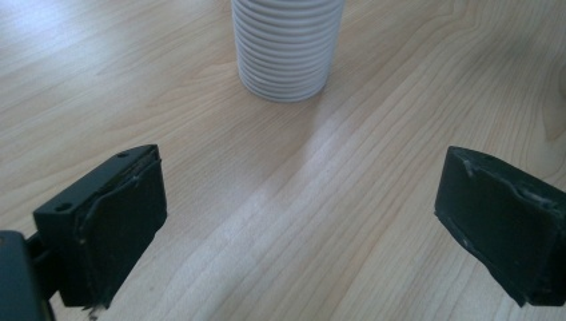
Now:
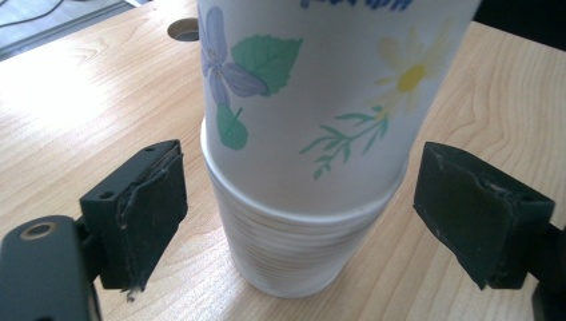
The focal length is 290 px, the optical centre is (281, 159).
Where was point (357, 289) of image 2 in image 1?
[331, 102]
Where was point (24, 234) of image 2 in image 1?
on the gripper
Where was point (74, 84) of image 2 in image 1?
out of view
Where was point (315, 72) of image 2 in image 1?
out of view
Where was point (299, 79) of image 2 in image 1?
out of view
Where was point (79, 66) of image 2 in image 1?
out of view
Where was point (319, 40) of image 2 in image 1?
out of view
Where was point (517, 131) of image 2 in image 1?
[487, 23]
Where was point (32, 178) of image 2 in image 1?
[91, 24]
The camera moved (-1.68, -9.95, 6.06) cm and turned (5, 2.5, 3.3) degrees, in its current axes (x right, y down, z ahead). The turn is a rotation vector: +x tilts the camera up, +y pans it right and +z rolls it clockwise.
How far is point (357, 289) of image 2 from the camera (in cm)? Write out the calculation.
In image 1: (331, 102)
Lens distortion: small
With the camera's turn undone = (331, 102) rotated by (-5, -2.5, -3.3) degrees = (315, 126)
Disparity in y = 126 - 289 = -163 px
Pixels from centre = 126 - 159 = -33 px
Depth = (focal length * move down - pixels from centre * move ahead) / disparity = (290 * (-9.95) - (-33) * 6.06) / (-163) = (-2885.5 - (-199.98)) / (-163) = -2685.52 / (-163) = 16.5 cm
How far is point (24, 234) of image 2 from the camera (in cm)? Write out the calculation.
In image 1: it moves with the camera, so can't triangulate
Depth by eye ~ 6.2 cm
